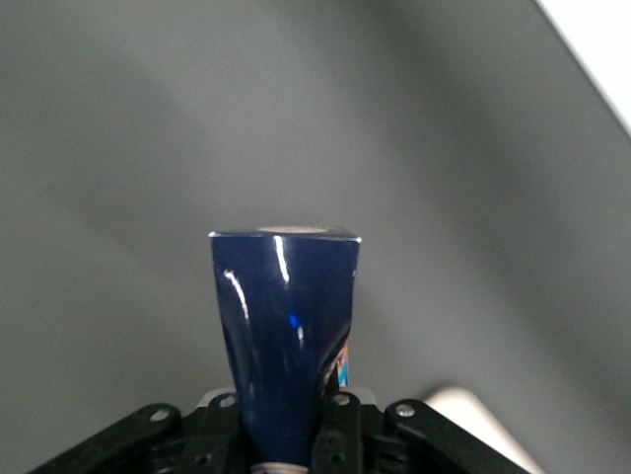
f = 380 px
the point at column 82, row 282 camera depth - 15.3 inches
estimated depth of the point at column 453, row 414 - 17.7 inches
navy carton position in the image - column 286, row 337
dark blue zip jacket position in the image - not found
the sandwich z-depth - no sandwich visible
